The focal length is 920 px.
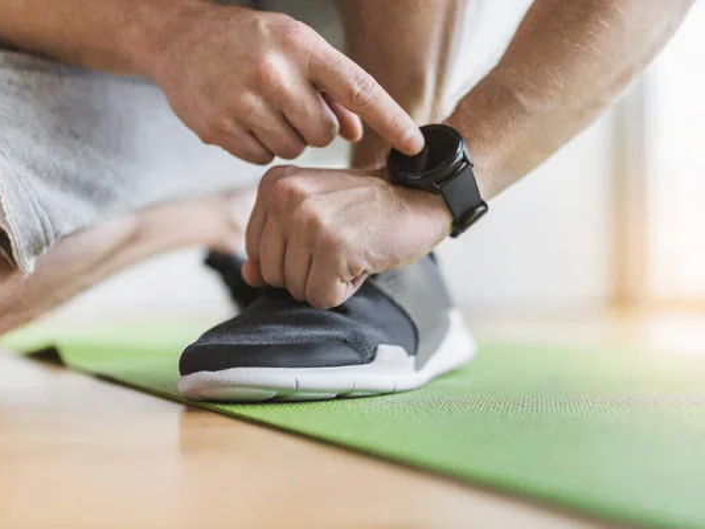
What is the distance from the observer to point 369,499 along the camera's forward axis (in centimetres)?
45

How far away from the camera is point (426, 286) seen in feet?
3.04

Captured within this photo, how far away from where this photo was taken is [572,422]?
64 cm

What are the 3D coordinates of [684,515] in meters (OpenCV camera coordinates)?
(0.15, 0.11, 0.40)

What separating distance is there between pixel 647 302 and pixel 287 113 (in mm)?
2598

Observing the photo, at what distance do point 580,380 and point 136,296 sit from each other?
220 centimetres

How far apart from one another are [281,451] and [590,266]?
281 centimetres

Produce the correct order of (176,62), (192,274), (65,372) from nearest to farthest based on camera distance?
(176,62), (65,372), (192,274)

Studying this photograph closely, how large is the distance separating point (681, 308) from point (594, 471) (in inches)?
103

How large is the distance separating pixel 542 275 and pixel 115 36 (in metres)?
2.59

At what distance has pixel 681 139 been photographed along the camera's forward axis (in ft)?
10.1

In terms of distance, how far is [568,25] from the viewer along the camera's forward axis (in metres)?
0.81

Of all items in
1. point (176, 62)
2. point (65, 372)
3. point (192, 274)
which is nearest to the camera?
point (176, 62)

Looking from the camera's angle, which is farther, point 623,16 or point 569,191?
point 569,191

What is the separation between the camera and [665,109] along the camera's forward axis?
10.2 ft

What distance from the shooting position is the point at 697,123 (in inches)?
119

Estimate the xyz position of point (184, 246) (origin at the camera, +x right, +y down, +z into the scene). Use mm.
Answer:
(-252, -27, 1378)

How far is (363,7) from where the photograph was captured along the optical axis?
965mm

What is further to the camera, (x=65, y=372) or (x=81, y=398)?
(x=65, y=372)

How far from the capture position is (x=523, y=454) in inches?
21.0

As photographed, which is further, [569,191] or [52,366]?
[569,191]

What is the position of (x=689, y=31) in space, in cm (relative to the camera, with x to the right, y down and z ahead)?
(112, -78, 303)

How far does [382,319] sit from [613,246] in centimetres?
257
